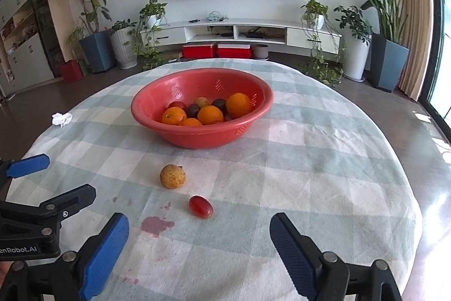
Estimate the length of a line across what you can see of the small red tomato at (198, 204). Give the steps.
Real span ≈ 2.7 cm
Edge pixels: (191, 197), (210, 216)
Span in the image = √((210 - 191)² + (216 - 197)²) = 27 px
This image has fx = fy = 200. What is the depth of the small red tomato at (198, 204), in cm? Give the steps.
Distance = focal length · real span / span in the image = 200 · 2.7 / 27 = 20.0 cm
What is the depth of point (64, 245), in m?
0.178
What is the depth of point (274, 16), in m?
1.622
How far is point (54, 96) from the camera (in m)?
2.063
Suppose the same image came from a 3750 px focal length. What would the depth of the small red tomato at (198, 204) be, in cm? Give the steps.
Distance = focal length · real span / span in the image = 3750 · 2.7 / 27 = 375.0 cm
